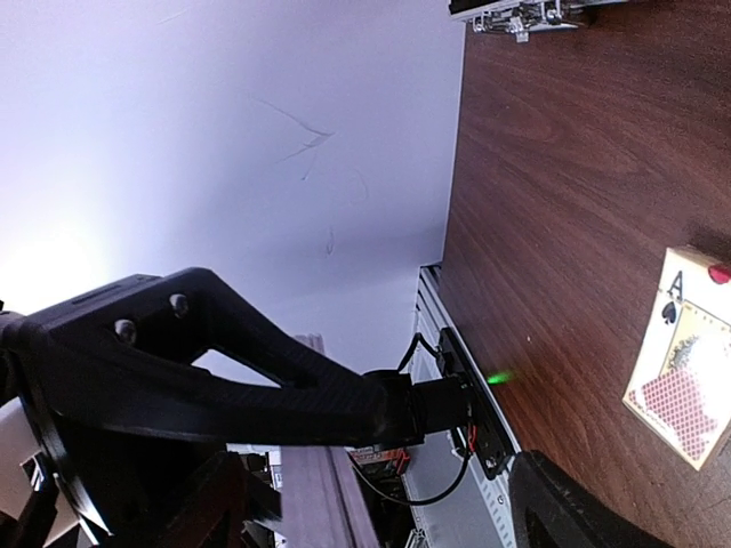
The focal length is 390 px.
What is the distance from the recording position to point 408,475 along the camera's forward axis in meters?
0.80

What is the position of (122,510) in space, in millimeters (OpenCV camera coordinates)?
(-76, 73, 86)

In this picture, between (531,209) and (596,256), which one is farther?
(531,209)

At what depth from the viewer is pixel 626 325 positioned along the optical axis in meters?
0.20

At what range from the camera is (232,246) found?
1.649 ft

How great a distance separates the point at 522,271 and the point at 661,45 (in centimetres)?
21.6

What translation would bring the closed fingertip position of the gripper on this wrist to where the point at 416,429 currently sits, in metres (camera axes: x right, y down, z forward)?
(0.047, 0.117, 0.302)

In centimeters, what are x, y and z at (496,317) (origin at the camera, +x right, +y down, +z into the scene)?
(12.5, 4.7, 37.3)

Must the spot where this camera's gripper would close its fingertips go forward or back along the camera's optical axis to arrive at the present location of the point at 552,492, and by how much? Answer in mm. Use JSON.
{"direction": "back", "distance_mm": 20}

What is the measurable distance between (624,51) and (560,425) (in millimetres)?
271

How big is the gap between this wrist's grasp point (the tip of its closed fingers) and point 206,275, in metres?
0.08

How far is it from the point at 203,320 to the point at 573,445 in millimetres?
277

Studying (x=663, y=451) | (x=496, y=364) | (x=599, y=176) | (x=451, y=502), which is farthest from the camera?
(x=451, y=502)

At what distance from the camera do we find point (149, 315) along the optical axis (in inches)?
3.49

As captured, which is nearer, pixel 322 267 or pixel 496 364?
pixel 496 364

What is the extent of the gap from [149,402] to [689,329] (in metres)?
0.20

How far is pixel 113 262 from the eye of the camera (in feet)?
1.55

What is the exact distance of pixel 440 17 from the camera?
37.4 cm

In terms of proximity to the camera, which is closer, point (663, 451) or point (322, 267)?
point (663, 451)

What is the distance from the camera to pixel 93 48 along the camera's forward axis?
31.7 cm

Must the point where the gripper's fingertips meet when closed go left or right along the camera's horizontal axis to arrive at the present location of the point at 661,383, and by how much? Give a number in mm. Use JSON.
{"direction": "right", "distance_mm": 144}

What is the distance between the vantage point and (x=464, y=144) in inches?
15.72

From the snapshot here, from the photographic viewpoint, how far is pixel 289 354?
0.10 metres

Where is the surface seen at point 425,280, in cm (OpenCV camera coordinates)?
(8.1, 1.4, 57.2)

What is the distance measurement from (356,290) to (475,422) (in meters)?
0.27

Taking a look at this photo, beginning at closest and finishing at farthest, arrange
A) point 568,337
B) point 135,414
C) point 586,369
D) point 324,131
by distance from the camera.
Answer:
point 135,414, point 586,369, point 568,337, point 324,131

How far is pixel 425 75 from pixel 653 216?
0.33 m
